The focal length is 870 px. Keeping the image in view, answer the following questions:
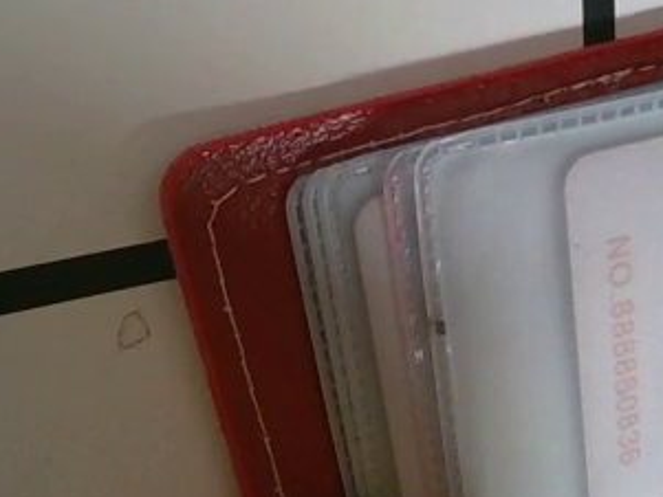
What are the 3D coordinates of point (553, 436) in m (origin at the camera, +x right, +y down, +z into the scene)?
(0.024, 0.020, 0.091)

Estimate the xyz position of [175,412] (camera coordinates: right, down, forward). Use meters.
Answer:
(-0.015, 0.016, 0.088)

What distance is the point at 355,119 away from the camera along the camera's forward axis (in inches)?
3.25

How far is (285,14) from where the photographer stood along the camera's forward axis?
0.079 meters

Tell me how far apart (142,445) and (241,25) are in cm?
4.2

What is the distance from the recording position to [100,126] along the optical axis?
0.255 feet

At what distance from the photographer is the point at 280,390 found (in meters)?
0.086

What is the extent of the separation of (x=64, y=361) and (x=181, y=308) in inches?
0.45

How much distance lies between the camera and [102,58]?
0.076 metres

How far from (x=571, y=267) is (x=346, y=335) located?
23 mm

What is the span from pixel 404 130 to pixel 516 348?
0.97 inches

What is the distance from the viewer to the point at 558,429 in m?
0.091

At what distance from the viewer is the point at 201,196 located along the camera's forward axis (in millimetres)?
80

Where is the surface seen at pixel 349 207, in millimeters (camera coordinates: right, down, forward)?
(2, -4, 81)

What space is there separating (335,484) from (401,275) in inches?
0.95

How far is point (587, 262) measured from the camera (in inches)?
3.39

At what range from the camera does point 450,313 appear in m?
0.085
